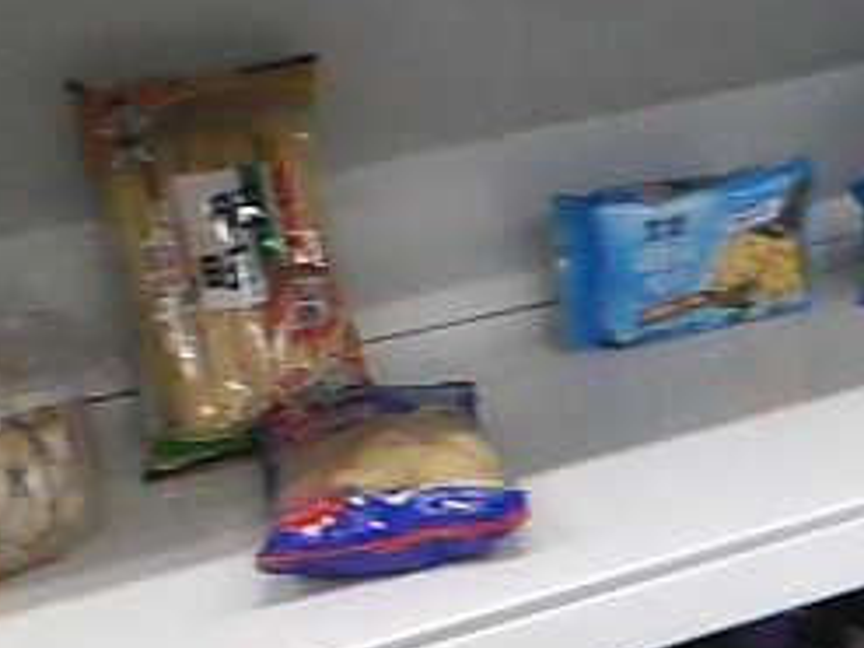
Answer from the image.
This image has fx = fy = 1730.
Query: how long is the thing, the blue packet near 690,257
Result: 14.4 centimeters
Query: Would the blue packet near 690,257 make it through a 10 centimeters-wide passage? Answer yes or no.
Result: yes
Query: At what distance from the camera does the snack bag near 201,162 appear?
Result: 89.6 centimeters
